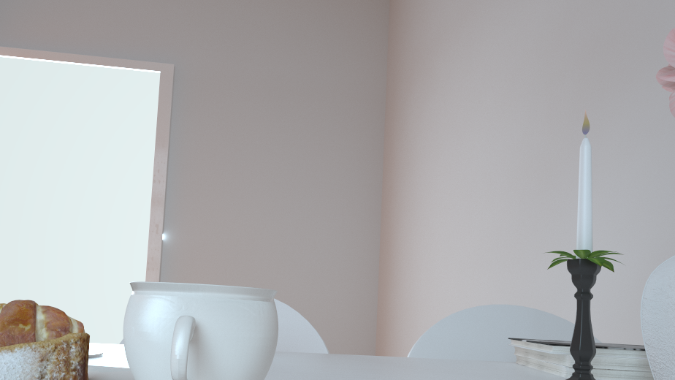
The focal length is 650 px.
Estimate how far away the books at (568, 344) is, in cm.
90.5
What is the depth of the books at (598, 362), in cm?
90.1
